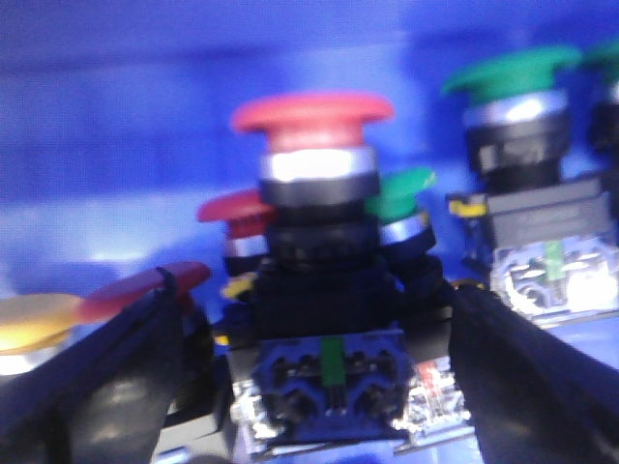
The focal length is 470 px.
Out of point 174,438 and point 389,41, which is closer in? point 174,438
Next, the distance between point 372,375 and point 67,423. 6.2 cm
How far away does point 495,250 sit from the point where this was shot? 13.8 cm
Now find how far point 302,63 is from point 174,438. 12.0 cm
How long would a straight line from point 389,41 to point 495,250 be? 7.6 cm
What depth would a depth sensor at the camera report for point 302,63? 15.9 cm
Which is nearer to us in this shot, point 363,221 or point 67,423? point 67,423
